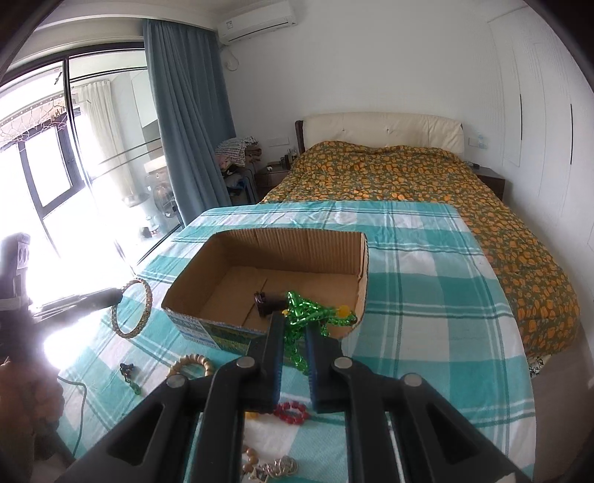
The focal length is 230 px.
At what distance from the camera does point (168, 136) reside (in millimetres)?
1440

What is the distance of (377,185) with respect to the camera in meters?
1.494

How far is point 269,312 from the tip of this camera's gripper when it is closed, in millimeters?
227

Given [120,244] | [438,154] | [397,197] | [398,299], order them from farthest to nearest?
[438,154], [120,244], [397,197], [398,299]

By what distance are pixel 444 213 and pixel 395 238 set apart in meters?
0.217

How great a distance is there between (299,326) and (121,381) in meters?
0.380

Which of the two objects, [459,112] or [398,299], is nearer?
[398,299]

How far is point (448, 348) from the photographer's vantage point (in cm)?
24.5

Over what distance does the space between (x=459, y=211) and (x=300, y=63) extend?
2.052 metres

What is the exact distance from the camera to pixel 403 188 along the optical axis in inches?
54.49

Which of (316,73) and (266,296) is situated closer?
(266,296)

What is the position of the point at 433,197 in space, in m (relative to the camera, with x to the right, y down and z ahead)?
(0.904, -0.380, 1.235)

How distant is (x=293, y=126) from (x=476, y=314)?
246.0 centimetres

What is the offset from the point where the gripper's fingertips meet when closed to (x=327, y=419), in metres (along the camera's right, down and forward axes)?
(0.040, 0.153, 0.086)

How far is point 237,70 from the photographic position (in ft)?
6.207

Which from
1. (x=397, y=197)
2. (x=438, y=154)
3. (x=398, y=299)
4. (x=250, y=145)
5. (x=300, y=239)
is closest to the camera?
(x=398, y=299)

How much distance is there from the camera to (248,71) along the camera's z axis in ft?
6.174

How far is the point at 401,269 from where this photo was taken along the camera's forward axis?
0.393 m

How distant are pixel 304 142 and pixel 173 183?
136.0cm

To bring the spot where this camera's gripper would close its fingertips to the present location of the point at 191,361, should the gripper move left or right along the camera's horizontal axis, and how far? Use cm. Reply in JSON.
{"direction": "left", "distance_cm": 15.7}

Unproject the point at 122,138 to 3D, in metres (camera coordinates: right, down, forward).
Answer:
(-2.321, -1.621, 2.146)

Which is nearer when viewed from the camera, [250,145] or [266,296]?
[266,296]

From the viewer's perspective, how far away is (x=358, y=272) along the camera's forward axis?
1.295 ft

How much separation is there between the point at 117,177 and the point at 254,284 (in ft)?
10.107

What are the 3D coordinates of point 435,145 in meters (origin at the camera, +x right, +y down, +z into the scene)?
(1.376, -1.072, 1.687)

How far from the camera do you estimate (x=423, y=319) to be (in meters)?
0.296

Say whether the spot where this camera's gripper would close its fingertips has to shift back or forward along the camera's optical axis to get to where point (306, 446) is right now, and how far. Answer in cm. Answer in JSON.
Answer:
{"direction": "forward", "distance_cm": 6.1}
